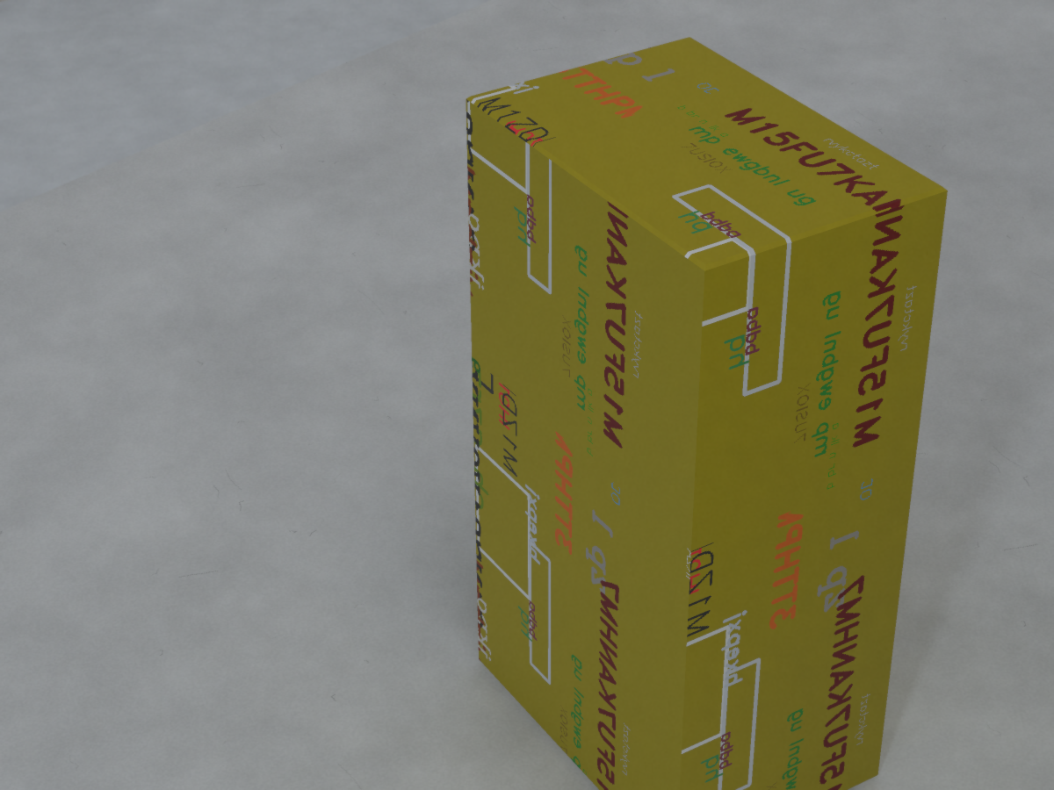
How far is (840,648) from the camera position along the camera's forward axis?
0.490 meters

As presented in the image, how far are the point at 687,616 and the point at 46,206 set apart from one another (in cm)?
40.3

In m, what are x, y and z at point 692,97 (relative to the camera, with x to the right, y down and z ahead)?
(0.037, -0.066, 0.469)

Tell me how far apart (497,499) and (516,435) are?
2.6 cm

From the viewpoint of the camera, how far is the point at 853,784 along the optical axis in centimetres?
52.0

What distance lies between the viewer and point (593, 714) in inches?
20.09

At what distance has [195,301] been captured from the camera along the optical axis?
2.360ft

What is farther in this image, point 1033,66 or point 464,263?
point 1033,66

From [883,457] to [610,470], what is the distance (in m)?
0.060

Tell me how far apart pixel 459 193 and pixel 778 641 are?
34.4cm

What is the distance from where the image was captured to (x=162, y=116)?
88.21 inches

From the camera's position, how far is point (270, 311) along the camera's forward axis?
2.342ft

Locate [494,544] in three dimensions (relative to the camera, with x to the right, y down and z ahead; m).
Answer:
(-0.008, 0.038, 0.530)

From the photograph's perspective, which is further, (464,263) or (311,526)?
(464,263)

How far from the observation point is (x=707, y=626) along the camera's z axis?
18.09 inches

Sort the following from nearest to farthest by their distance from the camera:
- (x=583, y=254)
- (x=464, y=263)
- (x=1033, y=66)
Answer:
(x=583, y=254) → (x=464, y=263) → (x=1033, y=66)

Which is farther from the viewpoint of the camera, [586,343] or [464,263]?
[464,263]

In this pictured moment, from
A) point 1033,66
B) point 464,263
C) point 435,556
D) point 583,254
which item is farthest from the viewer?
point 1033,66

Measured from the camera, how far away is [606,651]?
49.4 cm

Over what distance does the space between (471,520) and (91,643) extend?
0.115 m

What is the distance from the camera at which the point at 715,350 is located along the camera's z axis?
0.419m

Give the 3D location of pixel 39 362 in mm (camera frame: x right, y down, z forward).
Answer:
(-159, -10, 687)

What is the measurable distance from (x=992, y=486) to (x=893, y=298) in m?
0.202
